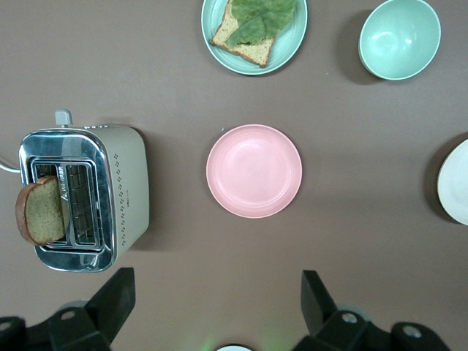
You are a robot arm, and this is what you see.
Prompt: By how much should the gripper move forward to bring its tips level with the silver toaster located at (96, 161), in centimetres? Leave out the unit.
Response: 29

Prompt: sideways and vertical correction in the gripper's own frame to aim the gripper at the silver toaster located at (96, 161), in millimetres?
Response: 213 left, 65 up

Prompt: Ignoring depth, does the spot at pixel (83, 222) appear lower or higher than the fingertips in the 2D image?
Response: higher

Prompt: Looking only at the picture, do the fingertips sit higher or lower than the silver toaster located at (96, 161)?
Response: lower

